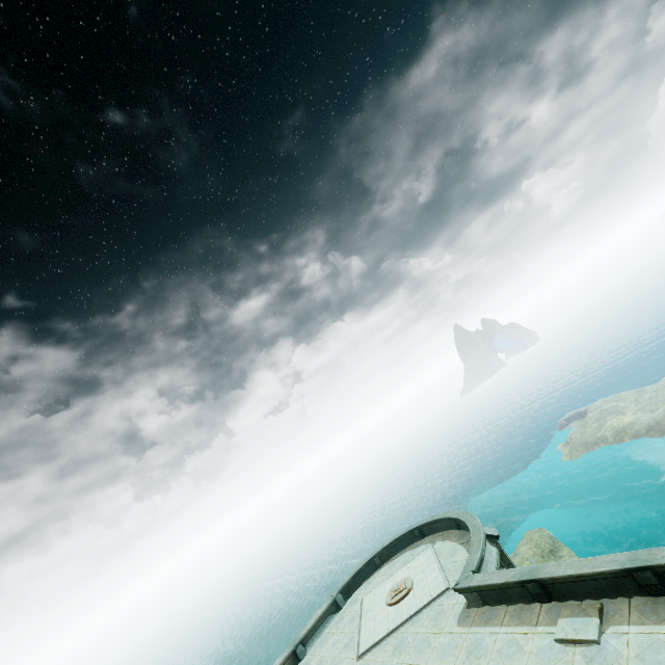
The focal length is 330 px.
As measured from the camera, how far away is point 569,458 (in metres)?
44.1

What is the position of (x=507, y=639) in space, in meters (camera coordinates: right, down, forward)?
(6.14, 10.76, 11.66)

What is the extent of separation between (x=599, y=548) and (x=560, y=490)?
37.0 feet

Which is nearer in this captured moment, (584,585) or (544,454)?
(584,585)

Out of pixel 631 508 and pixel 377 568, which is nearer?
pixel 377 568

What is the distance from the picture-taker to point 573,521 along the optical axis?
3447cm

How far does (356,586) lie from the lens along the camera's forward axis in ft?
77.3

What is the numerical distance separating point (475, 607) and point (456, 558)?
4.58m

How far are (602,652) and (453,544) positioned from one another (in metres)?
11.5

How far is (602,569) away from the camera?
10492 mm

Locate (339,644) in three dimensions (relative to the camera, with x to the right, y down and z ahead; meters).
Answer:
(0.38, 17.37, 18.50)

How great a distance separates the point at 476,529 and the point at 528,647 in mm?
7191

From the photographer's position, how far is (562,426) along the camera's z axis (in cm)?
5447

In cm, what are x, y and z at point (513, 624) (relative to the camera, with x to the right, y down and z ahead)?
(656, 1058, 1203)

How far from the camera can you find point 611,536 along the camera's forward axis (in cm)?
3170

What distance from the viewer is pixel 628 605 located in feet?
32.7

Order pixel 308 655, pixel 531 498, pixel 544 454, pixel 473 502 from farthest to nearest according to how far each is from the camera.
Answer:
pixel 473 502
pixel 544 454
pixel 531 498
pixel 308 655

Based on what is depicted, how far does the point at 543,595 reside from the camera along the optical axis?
39.1 ft

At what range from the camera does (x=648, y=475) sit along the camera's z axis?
35.1 m

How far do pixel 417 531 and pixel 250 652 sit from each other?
8656cm

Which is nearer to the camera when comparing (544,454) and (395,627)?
(395,627)

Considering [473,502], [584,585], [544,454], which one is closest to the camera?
[584,585]

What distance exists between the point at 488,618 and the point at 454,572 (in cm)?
459
